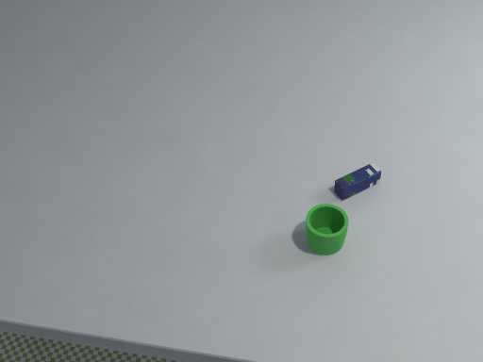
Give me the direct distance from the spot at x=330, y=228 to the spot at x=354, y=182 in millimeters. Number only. 75
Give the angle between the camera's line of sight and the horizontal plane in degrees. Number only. 48
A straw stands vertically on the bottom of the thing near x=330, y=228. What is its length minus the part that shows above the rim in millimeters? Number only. 39
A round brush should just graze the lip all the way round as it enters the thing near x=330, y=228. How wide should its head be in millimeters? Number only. 45
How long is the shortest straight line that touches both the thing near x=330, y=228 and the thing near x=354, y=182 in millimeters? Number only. 47
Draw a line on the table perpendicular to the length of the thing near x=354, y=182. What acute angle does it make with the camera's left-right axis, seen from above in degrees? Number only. 63
